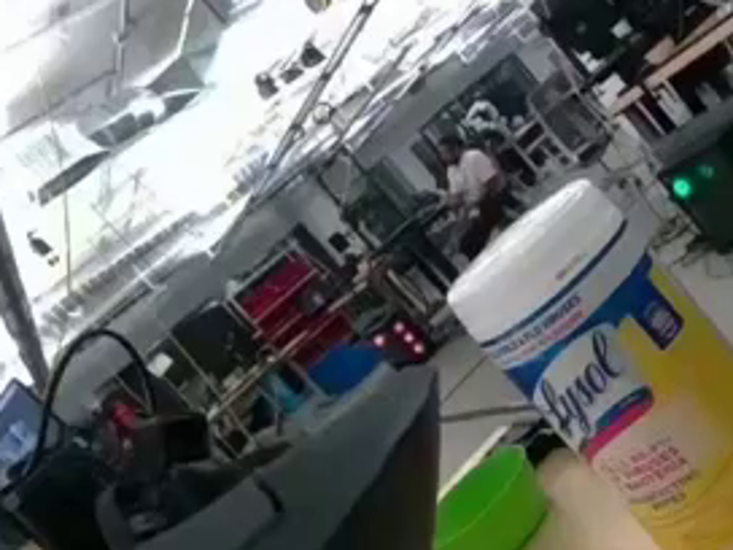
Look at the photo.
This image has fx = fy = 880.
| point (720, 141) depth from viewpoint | 3561 millimetres |
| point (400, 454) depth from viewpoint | 83 millimetres |
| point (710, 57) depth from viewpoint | 3767 millimetres |
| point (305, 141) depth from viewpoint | 5746 millimetres |
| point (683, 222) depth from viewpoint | 4115 millimetres |
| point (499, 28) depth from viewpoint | 5519 millimetres |
